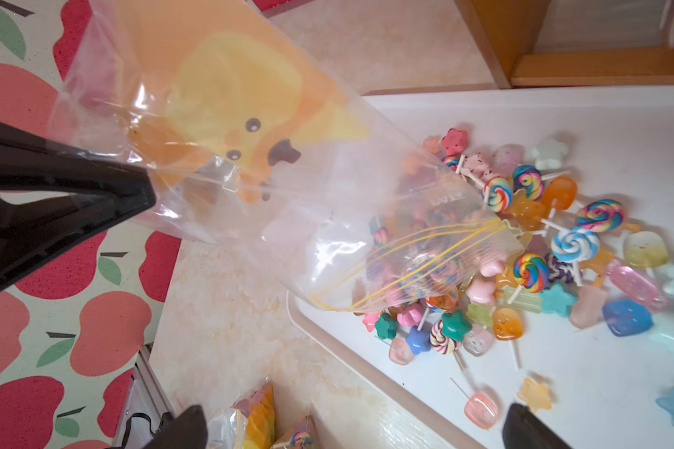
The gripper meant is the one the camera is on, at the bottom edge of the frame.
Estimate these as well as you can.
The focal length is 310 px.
lateral correction for the tray at pixel [673, 148] ... 202 millimeters to the right
approach-axis distance from the jaw tips to the tray at pixel [673, 148] ... 140 millimeters
the candies at pixel [531, 274] left or right of hand ... right
depth to the candies at pixel [531, 274] ... 221 millimeters
